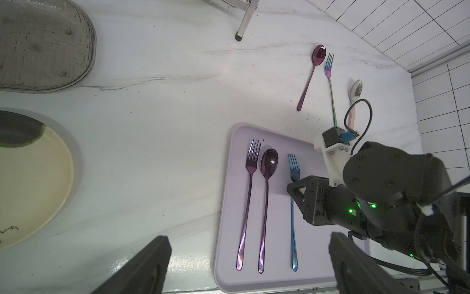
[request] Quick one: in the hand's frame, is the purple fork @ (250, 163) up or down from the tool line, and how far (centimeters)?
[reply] down: 8.3
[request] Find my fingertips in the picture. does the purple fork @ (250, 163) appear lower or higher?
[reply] higher
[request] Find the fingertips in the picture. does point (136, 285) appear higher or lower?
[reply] lower
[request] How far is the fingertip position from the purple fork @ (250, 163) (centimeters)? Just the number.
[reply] 22.6
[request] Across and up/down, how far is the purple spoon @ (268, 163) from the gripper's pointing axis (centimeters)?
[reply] right: 5.6, then down: 8.3
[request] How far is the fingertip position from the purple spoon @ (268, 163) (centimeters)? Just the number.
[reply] 23.2
